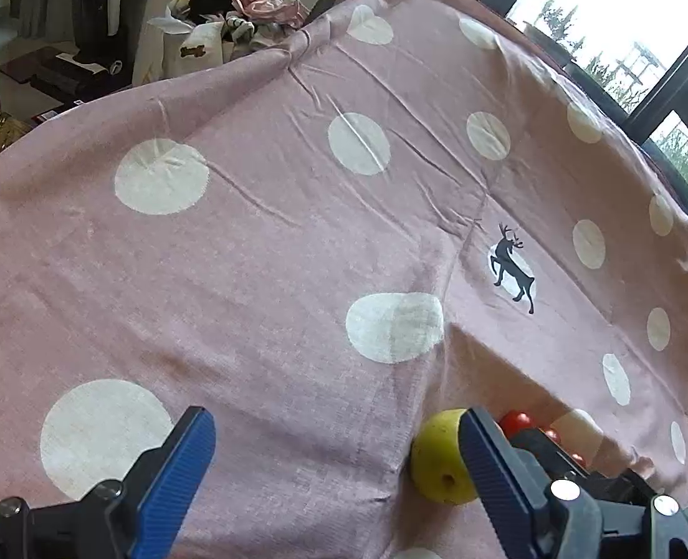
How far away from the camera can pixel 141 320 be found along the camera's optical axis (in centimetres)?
18.3

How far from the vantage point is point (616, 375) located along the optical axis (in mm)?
351

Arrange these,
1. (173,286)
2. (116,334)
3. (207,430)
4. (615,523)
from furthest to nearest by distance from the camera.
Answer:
(173,286) → (116,334) → (207,430) → (615,523)

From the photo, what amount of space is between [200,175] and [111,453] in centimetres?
18.6

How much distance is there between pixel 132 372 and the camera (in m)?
0.17

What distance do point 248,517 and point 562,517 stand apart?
0.12 meters

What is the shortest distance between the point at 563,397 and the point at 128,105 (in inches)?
15.04

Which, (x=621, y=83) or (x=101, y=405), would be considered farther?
(x=621, y=83)

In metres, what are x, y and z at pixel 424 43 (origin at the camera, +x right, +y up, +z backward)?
(0.099, 0.295, -0.402)

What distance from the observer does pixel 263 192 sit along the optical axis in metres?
0.27

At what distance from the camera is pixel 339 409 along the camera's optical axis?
0.614 ft

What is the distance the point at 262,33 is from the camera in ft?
1.51

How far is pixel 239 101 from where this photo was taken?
28.1cm

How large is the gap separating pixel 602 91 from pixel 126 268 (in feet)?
4.20

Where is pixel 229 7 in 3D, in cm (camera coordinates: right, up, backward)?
(-16.8, 41.3, -44.9)

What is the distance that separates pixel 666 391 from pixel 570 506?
54.7cm

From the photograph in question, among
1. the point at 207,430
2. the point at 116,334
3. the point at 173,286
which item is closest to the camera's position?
the point at 207,430

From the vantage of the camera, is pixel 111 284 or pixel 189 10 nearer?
pixel 111 284

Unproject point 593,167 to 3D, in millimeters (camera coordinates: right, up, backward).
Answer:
(343, 163, -432)

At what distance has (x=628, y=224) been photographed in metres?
0.43

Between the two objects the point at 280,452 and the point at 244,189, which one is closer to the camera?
the point at 280,452

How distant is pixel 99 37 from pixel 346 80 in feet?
3.42

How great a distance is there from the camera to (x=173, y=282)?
20.4 centimetres
